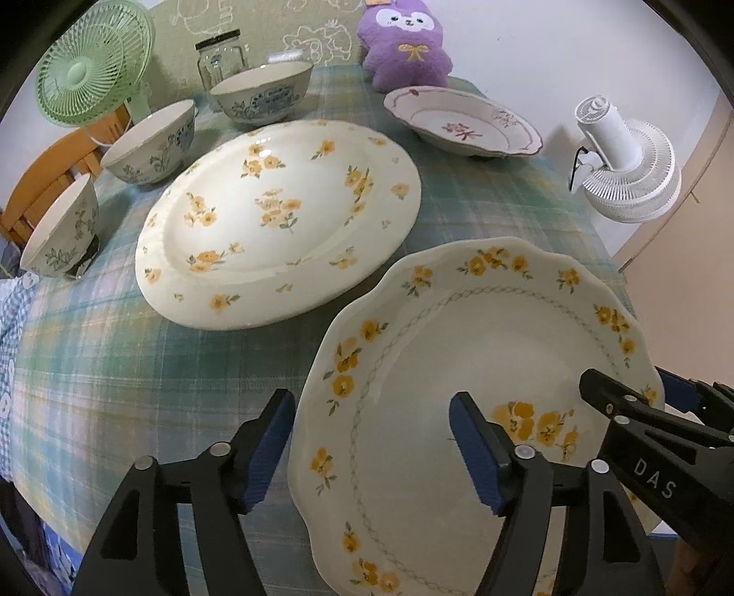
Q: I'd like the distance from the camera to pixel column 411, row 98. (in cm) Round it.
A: Around 25 centimetres.
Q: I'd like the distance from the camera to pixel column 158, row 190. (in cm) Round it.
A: Around 23 centimetres.
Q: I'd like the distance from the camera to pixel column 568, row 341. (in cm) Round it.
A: Around 14 centimetres.
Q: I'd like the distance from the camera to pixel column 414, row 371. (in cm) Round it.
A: Around 13 centimetres.
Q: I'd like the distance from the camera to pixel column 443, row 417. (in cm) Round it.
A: Around 13 centimetres.
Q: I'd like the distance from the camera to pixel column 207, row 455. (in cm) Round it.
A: Around 7 centimetres.
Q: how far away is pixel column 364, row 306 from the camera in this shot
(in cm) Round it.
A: Roughly 12 centimetres from the viewpoint.
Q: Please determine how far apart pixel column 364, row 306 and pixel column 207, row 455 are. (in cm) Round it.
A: Close to 8 centimetres.
